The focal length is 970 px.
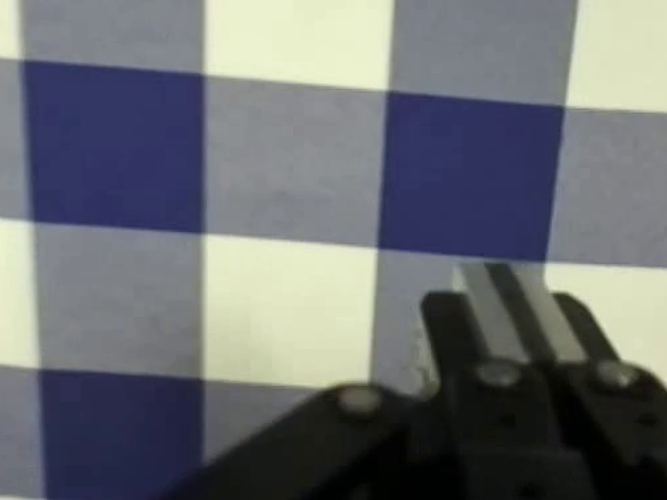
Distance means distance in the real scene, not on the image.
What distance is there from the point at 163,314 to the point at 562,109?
116 millimetres

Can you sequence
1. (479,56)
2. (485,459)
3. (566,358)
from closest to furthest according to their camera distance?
(485,459)
(566,358)
(479,56)

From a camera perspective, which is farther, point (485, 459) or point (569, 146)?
point (569, 146)

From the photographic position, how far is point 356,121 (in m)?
0.243

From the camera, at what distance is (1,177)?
0.246 m

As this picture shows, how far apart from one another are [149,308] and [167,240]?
0.020 meters

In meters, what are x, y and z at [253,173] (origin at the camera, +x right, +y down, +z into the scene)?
(-0.020, -0.020, 0.247)

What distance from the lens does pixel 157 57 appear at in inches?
9.30

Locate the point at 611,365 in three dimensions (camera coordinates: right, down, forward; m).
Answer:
(0.038, 0.016, 0.134)

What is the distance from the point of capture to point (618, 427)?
0.397ft

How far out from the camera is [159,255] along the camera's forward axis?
254 mm

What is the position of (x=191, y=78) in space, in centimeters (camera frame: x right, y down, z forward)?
(-3.5, -4.2, 23.8)

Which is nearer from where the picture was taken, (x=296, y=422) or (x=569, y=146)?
(x=296, y=422)

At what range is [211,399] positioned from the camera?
269 mm

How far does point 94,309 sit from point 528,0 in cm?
13.7

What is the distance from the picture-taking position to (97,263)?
0.254 meters

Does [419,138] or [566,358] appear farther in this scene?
[419,138]

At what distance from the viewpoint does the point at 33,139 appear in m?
0.243

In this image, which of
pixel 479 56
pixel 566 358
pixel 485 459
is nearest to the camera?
pixel 485 459

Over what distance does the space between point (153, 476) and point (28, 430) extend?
1.46 inches

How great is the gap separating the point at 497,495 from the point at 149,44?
0.167 m

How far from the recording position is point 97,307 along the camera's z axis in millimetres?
259

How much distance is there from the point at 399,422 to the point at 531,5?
147mm
